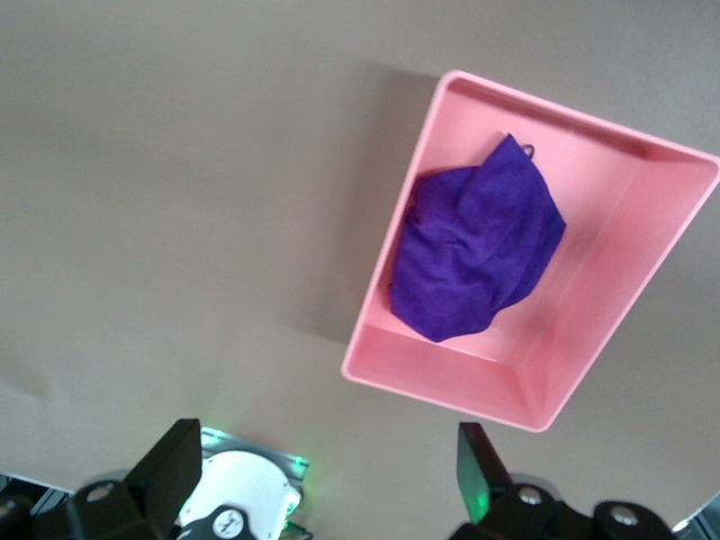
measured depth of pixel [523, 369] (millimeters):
563
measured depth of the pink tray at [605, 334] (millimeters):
431
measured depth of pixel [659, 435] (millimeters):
603
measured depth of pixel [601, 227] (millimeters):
479
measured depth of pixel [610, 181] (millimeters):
456
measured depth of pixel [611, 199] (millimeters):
464
